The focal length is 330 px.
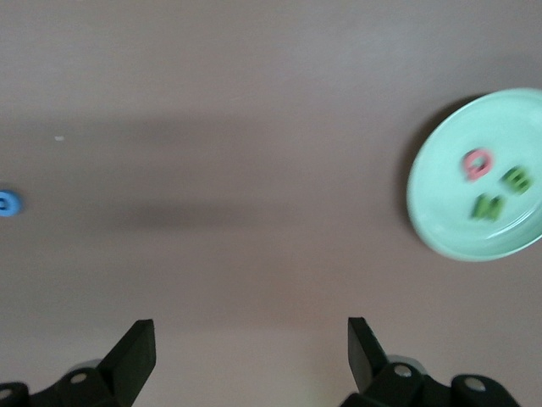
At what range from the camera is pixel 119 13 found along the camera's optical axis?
0.33 meters

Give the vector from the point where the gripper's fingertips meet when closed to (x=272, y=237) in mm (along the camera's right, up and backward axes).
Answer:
(10, 19, -248)

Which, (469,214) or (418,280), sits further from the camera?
(418,280)

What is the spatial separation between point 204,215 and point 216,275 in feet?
0.28

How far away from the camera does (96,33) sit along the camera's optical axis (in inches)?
13.02

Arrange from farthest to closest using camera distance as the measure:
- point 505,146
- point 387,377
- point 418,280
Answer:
point 418,280
point 505,146
point 387,377

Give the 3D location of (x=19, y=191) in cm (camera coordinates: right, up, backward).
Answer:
(-29.9, 1.6, -38.3)

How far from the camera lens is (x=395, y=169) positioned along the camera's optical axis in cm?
38.6

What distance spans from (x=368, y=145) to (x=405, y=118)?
49mm

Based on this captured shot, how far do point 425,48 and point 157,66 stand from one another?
0.28m

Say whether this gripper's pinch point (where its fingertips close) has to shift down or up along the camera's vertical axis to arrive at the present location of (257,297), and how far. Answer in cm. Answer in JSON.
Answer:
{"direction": "down", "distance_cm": 6.4}

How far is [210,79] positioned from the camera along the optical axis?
34.8 centimetres

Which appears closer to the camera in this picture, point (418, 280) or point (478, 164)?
point (478, 164)

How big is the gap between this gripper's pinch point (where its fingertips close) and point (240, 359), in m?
0.35

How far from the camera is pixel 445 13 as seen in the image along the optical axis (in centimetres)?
33.2

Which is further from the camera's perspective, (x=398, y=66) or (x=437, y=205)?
(x=437, y=205)

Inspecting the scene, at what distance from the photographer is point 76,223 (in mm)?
399

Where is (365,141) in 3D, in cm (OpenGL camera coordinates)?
(10.6, 7.3, -37.4)

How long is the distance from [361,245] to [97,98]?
351 mm

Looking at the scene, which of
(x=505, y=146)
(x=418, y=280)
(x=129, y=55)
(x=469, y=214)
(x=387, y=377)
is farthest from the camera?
(x=418, y=280)

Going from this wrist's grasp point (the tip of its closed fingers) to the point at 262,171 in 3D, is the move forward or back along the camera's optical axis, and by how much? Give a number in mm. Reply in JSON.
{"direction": "forward", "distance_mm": 219}

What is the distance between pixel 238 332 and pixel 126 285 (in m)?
0.17

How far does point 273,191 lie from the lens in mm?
391

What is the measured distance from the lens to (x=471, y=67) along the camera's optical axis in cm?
35.0

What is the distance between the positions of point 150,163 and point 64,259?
0.579 ft

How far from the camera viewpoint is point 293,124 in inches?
14.41

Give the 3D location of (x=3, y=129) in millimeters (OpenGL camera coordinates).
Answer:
(-298, 84, -359)
